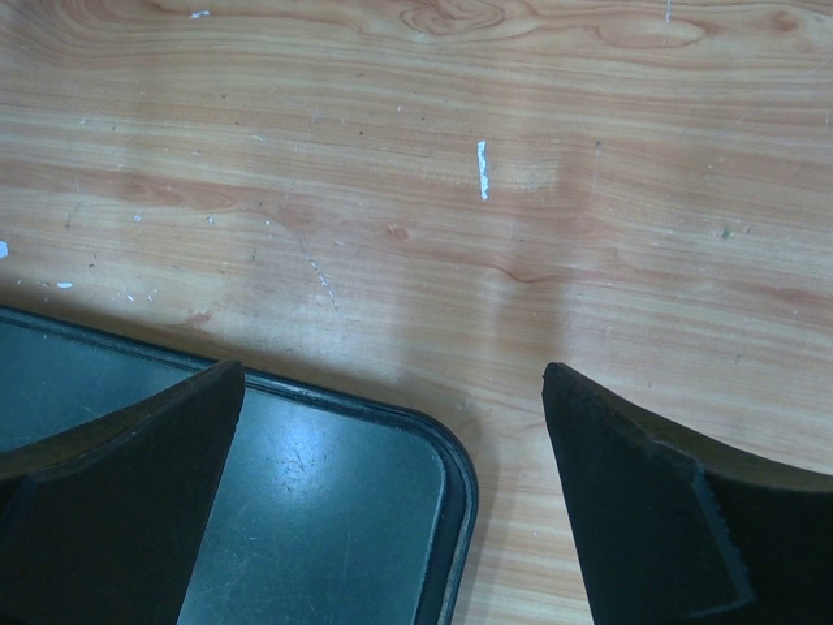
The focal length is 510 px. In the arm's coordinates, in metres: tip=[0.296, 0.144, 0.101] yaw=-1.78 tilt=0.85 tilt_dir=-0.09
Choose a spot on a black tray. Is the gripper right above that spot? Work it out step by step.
Black tray: pixel (345, 508)
Where the gripper would land: (423, 346)
Error right in the picture: about -0.038 m
Error up in the picture: about -0.079 m
Picture right, in the arm's axes = (cos(yaw), sin(yaw)) = (cos(-1.78), sin(-1.78)) = (-0.208, -0.978)
Picture up, in the arm's axes = (-sin(yaw), cos(yaw)) = (0.978, -0.208)
Move = error right * picture right + error up * picture up = -0.038 * (-0.208, -0.978) + (-0.079) * (0.978, -0.208) = (-0.069, 0.054) m
Goal = tip + move = (0.296, 0.144) + (-0.069, 0.054) = (0.227, 0.198) m
Distance to move = sqrt((-0.069)^2 + 0.054^2) = 0.088 m
Lined up (within 0.02 m)? 0.088 >= 0.02, so no
